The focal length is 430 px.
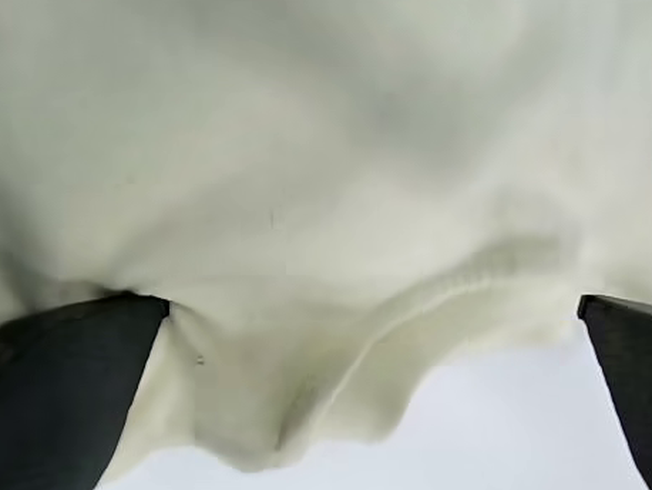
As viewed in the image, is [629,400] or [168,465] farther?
[168,465]

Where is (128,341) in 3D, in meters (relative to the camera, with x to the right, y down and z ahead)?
(-0.036, 0.018, 0.084)

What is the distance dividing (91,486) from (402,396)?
0.071m

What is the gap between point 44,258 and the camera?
0.092 m

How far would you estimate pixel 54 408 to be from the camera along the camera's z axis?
0.070m

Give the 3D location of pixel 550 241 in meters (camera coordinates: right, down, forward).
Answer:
(0.063, -0.001, 0.116)

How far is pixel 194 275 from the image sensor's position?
0.090 m

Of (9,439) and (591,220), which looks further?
(591,220)

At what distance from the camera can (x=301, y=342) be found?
4.07 inches

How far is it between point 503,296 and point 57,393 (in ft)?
0.332

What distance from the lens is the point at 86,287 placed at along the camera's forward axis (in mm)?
87

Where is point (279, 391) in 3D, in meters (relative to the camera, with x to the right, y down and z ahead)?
(-0.011, 0.035, 0.104)

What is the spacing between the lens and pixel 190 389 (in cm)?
10.0

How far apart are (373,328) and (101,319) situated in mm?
58

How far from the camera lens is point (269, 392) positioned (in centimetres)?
10.3

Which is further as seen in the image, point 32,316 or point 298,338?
point 298,338

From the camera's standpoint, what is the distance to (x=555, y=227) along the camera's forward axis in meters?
0.116

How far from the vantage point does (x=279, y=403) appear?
0.342 ft

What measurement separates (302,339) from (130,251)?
1.63 inches

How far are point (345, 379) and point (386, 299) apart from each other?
0.86 inches
